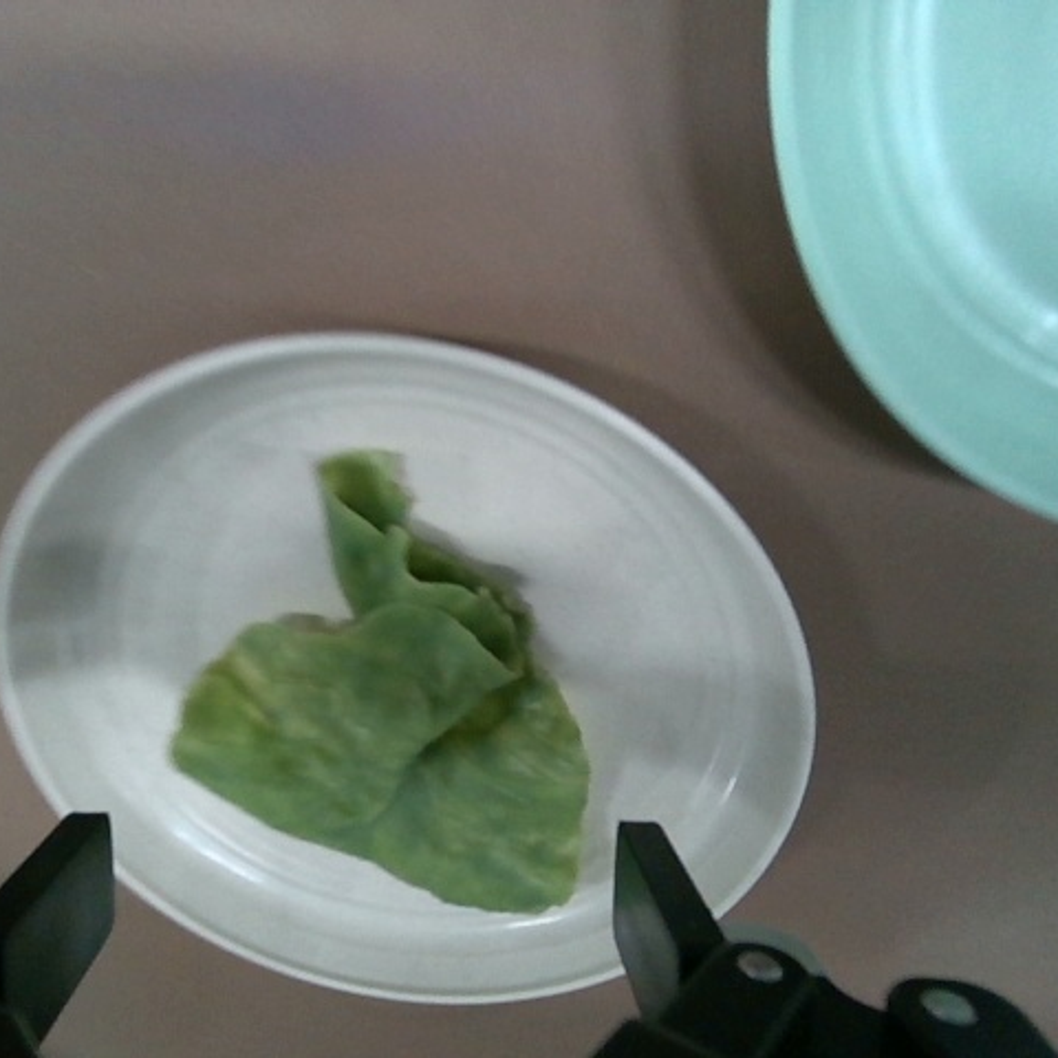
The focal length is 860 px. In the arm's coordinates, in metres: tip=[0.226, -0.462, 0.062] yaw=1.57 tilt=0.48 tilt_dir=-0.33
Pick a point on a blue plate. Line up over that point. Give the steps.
Blue plate: pixel (948, 131)
Spot straight below the gripper: (403, 712)
Offset right in the image ≈ 0.090 m
Offset up in the image ≈ 0.122 m
Image right, in the arm's axes = (cos(yaw), sin(yaw)) = (cos(1.57), sin(1.57)) = (0.001, 1.000)
Image up, in the arm's axes = (-sin(yaw), cos(yaw)) = (-1.000, 0.001)
Move = offset right * image right + offset up * image up = 0.090 * (0.001, 1.000) + 0.122 * (-1.000, 0.001) = (-0.122, 0.090) m
Target = tip + move = (0.226, -0.462) + (-0.122, 0.090) = (0.104, -0.372) m
Length of the move = sqrt((-0.122)^2 + 0.090^2) = 0.152 m
Lined up before the move (within 0.02 m)? 0.152 >= 0.02, so no
